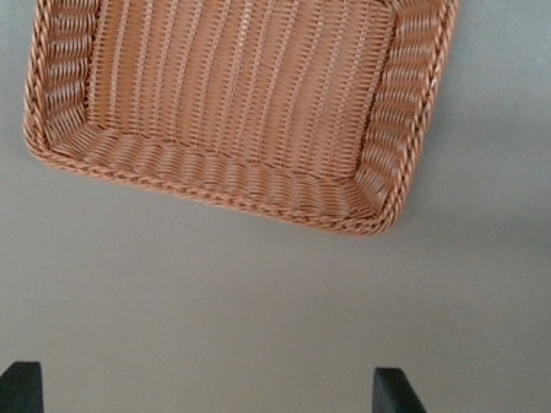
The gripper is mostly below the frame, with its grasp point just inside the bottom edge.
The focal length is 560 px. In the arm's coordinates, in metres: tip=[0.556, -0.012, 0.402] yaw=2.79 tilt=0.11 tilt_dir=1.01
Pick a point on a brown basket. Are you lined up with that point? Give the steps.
Brown basket: pixel (244, 60)
Spot straight below the gripper: (242, 172)
Offset right in the image ≈ 0.004 m
Offset up in the image ≈ 0.106 m
Image right, in the arm's axes = (cos(yaw), sin(yaw)) = (cos(2.79), sin(2.79)) = (-0.939, 0.344)
Image up, in the arm's axes = (-sin(yaw), cos(yaw)) = (-0.344, -0.939)
Move = offset right · image right + offset up · image up = 0.004 · (-0.939, 0.344) + 0.106 · (-0.344, -0.939) = (-0.040, -0.098) m
Goal = tip + move = (0.556, -0.012) + (-0.040, -0.098) = (0.516, -0.110) m
Distance to move = √((-0.040)² + (-0.098)²) = 0.106 m
Lined up (within 0.02 m)? 0.106 ≥ 0.02, so no
